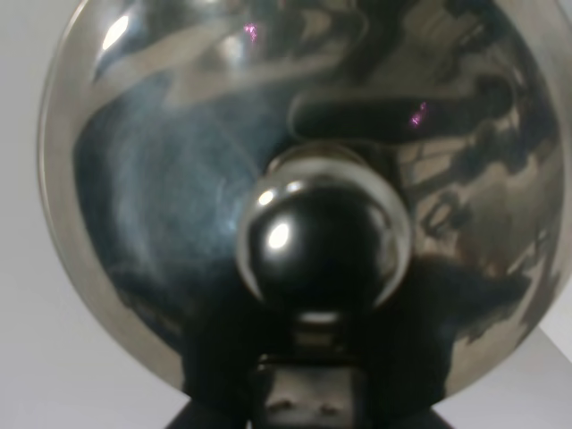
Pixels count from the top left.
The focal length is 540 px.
- the spot at pixel <530, 364> depth estimate: 31.4 cm
- the spot at pixel <517, 384> distance to camera: 31.3 cm
- the spot at pixel <522, 353> depth estimate: 31.5 cm
- the spot at pixel <522, 353> to the spot at pixel <504, 416> dist: 3.7 cm
- distance between the spot at pixel <520, 372> and the spot at pixel <503, 414>: 2.6 cm
